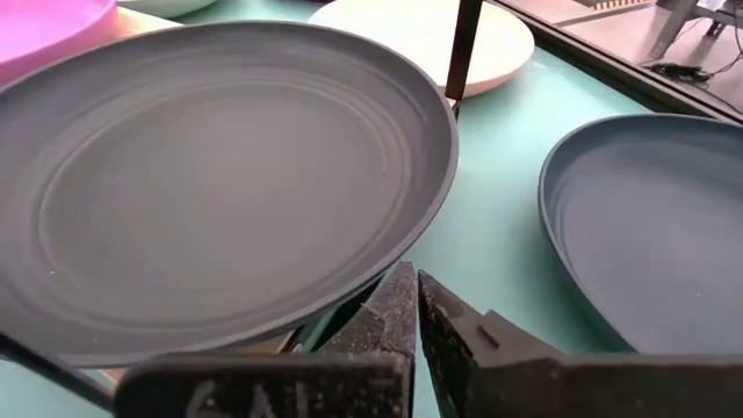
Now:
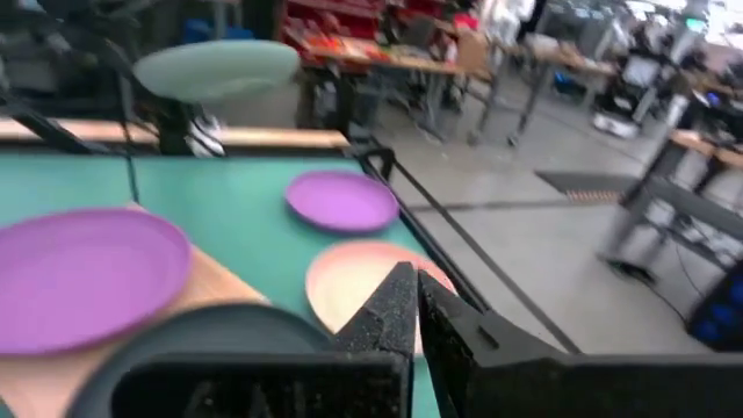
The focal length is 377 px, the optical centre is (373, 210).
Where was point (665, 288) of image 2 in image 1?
[717, 84]
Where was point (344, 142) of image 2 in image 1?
out of view
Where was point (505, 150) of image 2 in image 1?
out of view
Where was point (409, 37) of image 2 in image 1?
out of view
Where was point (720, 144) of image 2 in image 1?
out of view
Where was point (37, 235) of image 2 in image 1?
out of view
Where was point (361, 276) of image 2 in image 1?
[381, 30]
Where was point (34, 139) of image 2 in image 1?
out of view
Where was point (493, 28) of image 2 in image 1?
out of view
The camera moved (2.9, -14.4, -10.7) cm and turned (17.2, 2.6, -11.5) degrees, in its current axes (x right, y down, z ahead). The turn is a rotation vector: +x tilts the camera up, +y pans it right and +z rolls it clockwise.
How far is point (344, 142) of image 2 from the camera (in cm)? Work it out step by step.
In image 1: out of view, so can't triangulate
Depth by eye ≈ 85.6 cm
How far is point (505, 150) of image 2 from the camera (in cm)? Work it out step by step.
In image 1: out of view, so can't triangulate
Depth by eye ≈ 371.3 cm
